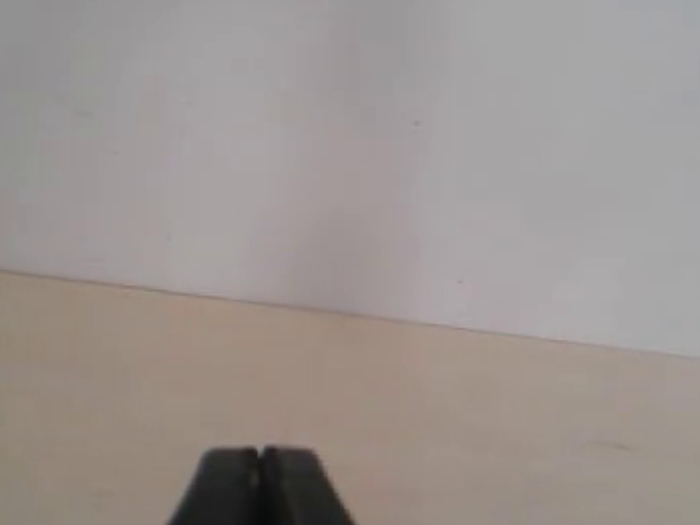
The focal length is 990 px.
The z-distance from the camera to point 656,417 is 31.7 in.
The real-world distance between point 357,17 and point 87,111 is approximately 7.3 in.
The z-distance from the camera to point 652,190 is 32.0 in.
Of point 357,17 and point 415,346, the one farther from the camera is point 415,346.
